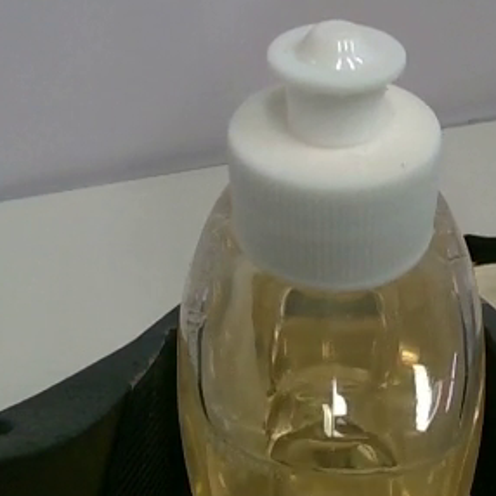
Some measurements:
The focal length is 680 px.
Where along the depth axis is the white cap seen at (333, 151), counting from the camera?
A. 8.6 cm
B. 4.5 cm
A
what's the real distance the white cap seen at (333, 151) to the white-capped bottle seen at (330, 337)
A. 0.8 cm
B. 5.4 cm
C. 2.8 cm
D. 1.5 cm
C
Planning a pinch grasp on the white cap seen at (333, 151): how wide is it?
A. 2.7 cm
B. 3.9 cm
A
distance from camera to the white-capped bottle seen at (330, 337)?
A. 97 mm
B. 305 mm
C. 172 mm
A
